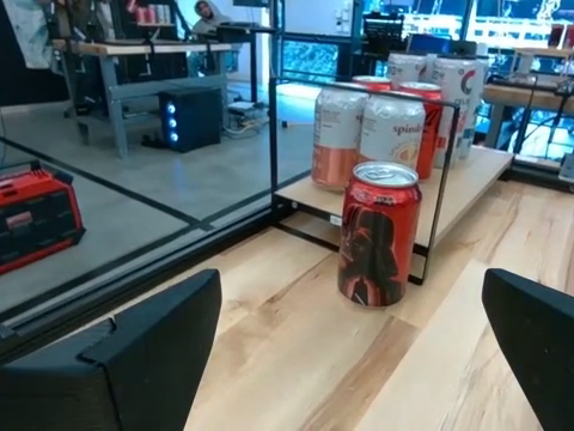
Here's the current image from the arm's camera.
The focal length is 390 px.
Estimate the distance from the camera to the point at 133,25.
2.89 m
From this vantage point, how far off is the point at 136,204?
2.35 m
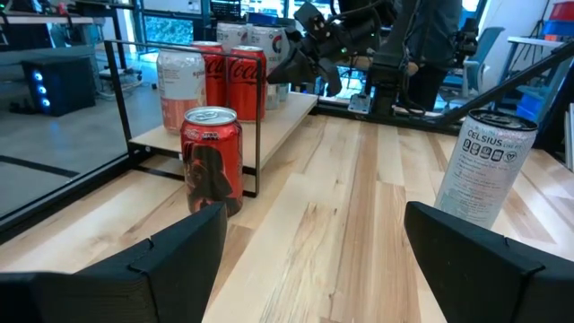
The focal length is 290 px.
Estimate the distance from the camera to the point at 47,117.
2.75 m
From this vantage point, how far off is the point at 236,222?
0.34 m
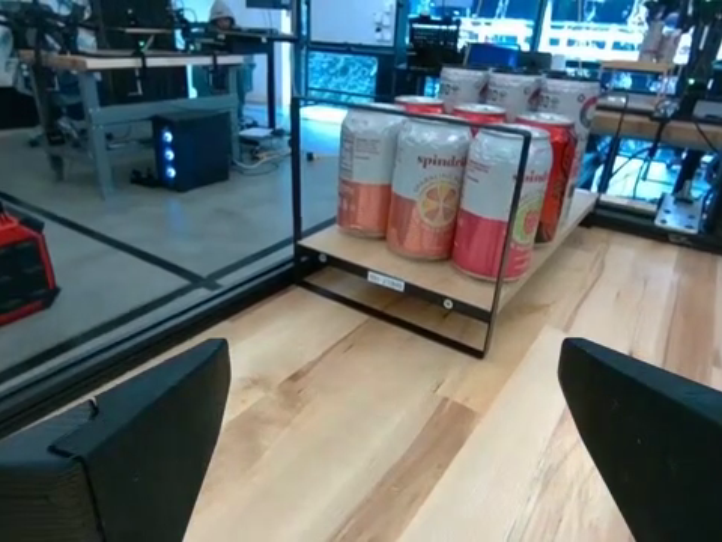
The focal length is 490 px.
Estimate the distance from the camera to the point at 321,169.
3.39 m
From this vantage point, how far off is the point at 282,113?
4.13 m
